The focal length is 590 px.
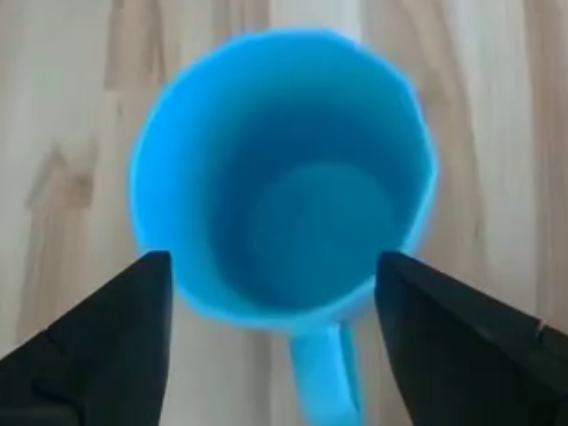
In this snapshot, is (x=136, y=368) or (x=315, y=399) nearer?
(x=136, y=368)

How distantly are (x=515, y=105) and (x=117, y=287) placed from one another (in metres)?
0.21

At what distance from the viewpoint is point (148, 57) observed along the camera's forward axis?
0.30m

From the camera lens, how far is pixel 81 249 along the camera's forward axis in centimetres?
28.1

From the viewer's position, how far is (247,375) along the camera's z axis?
0.25m

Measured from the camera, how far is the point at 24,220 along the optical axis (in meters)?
0.29

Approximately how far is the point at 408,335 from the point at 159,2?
264 millimetres

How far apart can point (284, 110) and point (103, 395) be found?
0.16 metres

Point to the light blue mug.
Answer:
[280,178]

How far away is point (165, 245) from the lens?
175 millimetres

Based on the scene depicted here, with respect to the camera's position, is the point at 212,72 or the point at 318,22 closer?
the point at 212,72

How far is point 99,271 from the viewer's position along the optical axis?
0.28m

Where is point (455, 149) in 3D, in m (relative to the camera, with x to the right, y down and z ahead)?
(0.071, -0.027, 0.254)

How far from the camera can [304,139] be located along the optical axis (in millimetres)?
227

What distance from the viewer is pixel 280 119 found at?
0.698ft

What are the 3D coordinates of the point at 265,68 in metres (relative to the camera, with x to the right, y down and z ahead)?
(-0.006, -0.046, 0.188)

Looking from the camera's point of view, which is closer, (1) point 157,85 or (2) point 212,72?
(2) point 212,72

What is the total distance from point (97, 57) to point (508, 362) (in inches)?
11.31
